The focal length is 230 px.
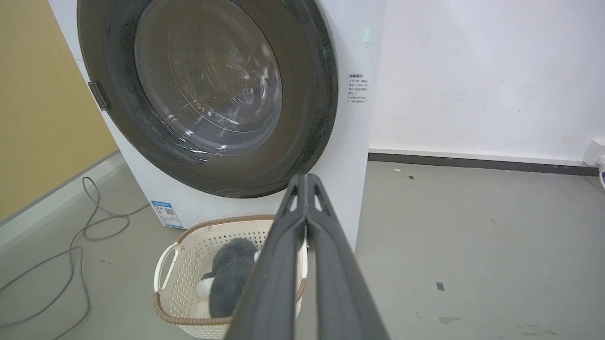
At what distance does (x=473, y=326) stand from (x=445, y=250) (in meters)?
0.202

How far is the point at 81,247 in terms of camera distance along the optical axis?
28.72 inches

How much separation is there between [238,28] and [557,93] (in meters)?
1.039

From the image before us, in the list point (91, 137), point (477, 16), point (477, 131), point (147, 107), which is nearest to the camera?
point (147, 107)

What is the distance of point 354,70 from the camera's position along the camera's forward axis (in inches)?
14.15

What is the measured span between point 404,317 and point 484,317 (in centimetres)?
18.1

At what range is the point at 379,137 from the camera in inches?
37.77

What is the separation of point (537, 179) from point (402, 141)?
0.534 m

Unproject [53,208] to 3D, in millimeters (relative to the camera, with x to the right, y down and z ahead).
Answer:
(-995, 162, 879)

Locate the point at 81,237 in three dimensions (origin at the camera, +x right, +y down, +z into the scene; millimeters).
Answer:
(-761, 239, 767)

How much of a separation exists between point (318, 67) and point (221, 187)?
0.345 m

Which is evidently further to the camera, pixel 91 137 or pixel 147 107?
pixel 91 137

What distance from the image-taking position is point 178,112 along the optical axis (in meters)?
0.522

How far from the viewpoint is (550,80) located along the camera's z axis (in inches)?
28.45

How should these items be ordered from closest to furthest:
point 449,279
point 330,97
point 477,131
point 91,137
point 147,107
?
1. point 330,97
2. point 147,107
3. point 449,279
4. point 477,131
5. point 91,137

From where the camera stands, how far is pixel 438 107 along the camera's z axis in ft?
2.767

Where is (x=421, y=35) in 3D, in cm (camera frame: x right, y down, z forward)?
(38.8, -42.9, 73.4)

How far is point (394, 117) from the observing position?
0.899m

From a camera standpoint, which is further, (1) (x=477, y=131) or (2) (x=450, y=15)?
(1) (x=477, y=131)

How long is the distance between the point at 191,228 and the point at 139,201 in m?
0.506

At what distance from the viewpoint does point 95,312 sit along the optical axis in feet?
1.822

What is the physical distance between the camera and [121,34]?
39.7cm

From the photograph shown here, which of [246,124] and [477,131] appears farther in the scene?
[477,131]
